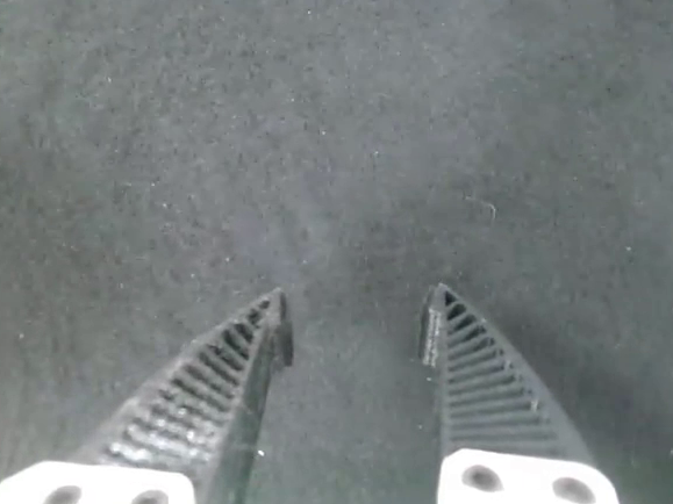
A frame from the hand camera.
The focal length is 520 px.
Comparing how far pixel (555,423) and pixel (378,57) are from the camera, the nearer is pixel (555,423).
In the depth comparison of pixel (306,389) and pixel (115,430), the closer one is pixel (115,430).
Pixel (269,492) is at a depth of 15cm.
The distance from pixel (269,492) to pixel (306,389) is 3cm.
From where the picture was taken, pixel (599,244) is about 15cm away.
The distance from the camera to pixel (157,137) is 17cm.
